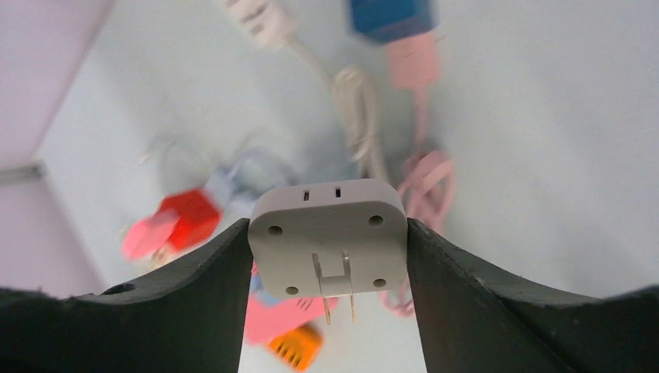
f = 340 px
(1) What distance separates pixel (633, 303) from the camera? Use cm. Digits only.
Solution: 4.0
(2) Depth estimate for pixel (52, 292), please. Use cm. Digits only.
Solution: 73.4
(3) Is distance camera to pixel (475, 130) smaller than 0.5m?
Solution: Yes
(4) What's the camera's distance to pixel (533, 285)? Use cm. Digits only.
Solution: 7.8
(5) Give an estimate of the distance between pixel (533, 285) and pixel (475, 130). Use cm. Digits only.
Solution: 27.9
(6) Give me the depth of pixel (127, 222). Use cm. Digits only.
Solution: 65.9
